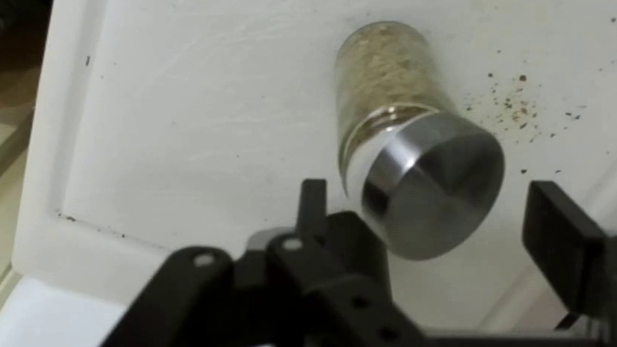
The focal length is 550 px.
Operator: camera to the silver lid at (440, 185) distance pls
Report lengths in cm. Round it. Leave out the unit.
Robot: 15
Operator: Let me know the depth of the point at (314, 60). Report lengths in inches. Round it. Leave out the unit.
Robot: 9
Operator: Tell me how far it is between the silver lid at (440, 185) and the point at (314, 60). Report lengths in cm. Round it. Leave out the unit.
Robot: 11
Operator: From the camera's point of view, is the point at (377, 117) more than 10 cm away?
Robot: yep
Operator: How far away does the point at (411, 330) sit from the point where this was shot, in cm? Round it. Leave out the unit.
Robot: 9
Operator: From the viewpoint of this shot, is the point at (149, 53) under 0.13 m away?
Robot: nope
